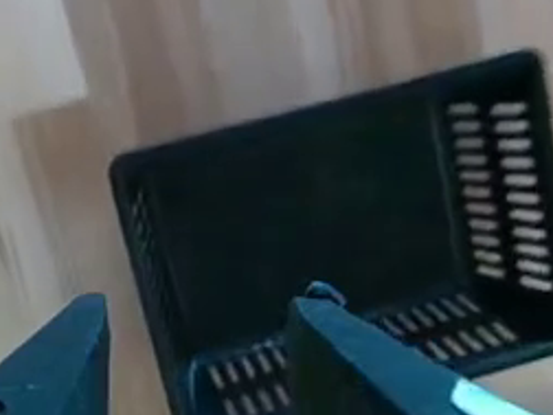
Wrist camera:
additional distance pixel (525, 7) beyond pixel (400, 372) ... 242 mm
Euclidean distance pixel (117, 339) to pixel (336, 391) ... 221 mm
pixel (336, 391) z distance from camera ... 87 mm
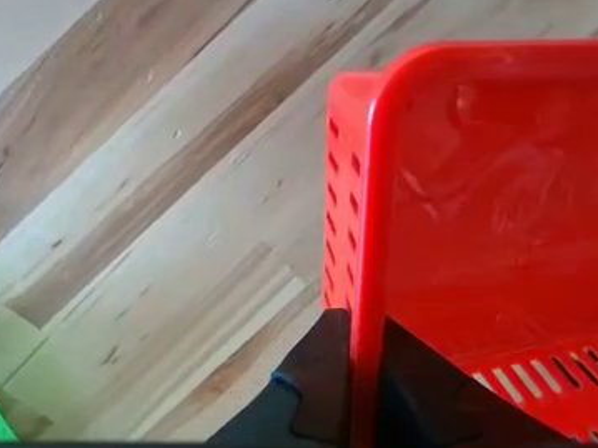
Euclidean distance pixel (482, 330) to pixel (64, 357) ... 220 mm
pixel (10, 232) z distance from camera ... 264 mm
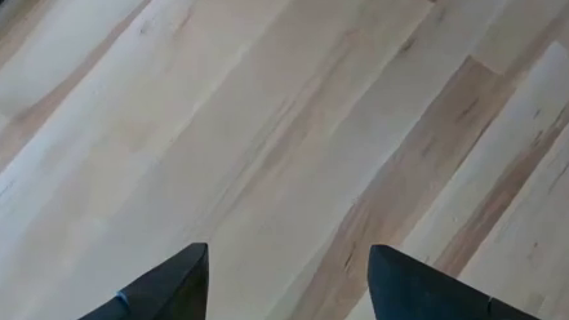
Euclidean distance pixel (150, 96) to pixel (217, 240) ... 124 mm
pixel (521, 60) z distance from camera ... 340 mm
